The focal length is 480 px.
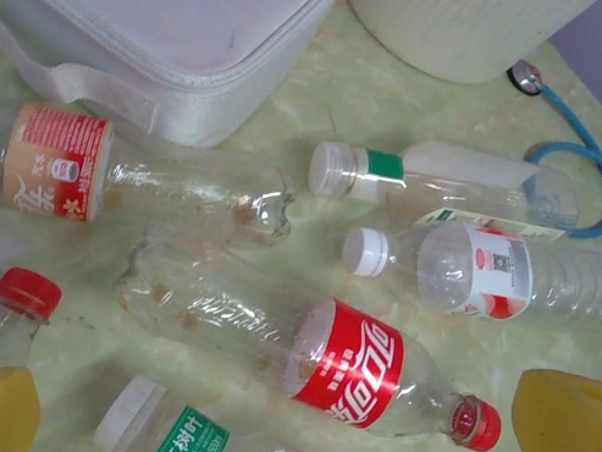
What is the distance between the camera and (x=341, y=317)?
270mm

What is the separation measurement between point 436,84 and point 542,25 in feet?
0.332

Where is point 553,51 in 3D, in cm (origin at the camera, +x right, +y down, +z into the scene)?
(30.5, -21.1, 59.2)

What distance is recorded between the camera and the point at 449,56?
452 millimetres

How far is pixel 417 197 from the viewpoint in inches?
13.89

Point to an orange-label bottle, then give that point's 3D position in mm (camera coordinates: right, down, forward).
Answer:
(62, 159), at (-125, -35, 243)

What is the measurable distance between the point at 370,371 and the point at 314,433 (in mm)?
67

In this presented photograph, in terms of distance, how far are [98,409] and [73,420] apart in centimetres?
1.3

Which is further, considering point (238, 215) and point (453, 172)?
point (453, 172)

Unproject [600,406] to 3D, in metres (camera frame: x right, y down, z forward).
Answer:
(0.045, 0.027, 0.076)

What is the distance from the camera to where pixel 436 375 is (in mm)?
287

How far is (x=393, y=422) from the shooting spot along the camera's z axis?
0.894 ft

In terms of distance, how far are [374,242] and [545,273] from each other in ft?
0.411

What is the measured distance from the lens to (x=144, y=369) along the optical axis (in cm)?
27.4

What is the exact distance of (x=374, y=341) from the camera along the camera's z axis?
270 millimetres

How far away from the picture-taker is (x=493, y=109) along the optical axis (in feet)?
1.641

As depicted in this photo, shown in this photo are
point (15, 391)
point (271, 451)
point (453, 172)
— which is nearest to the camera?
point (15, 391)

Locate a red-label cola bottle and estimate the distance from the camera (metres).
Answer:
(342,362), 0.259 metres

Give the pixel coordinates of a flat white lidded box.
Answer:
(160, 6)

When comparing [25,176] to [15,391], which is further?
[25,176]
